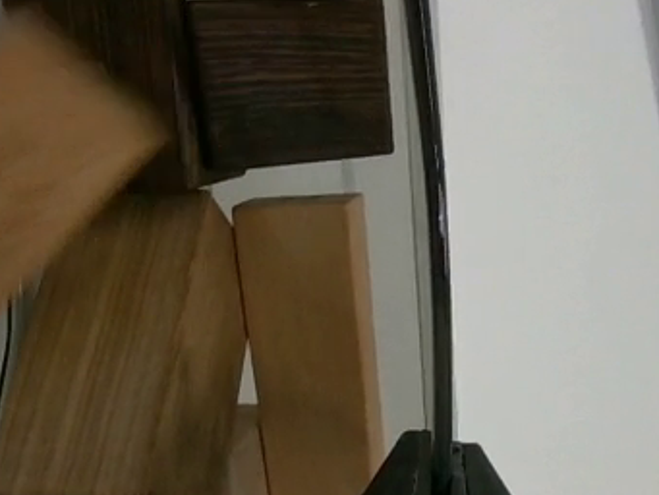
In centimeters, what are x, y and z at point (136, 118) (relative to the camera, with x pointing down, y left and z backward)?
(-1.9, 2.8, -12.2)

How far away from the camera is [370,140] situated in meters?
0.139

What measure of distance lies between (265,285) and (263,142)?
0.026m

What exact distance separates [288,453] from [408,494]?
0.051 m

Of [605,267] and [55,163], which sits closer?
[55,163]

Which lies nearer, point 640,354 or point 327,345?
point 327,345

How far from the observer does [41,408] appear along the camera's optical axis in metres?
0.122

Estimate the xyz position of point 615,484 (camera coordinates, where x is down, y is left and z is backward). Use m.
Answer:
(0.158, -0.190, -0.474)

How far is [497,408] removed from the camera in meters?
0.365

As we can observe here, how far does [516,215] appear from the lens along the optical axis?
373 millimetres

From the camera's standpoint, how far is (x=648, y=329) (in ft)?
1.667

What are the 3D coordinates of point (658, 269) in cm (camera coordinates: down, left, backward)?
(1.4, -23.3, -51.7)

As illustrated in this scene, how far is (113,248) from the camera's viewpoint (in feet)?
0.437

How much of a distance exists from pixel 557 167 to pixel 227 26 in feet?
0.999

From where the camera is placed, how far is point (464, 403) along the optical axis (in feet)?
1.124

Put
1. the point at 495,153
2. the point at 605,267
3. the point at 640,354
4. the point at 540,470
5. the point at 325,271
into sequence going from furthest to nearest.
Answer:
the point at 640,354
the point at 605,267
the point at 540,470
the point at 495,153
the point at 325,271

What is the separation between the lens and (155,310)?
0.127m

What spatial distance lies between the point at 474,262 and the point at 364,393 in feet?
0.696

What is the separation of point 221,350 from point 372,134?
4.7cm

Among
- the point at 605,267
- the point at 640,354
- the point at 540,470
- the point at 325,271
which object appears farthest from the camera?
the point at 640,354

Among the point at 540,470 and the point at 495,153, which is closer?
the point at 495,153

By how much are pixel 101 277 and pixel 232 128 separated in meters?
0.033

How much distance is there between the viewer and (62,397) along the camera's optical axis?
122 millimetres
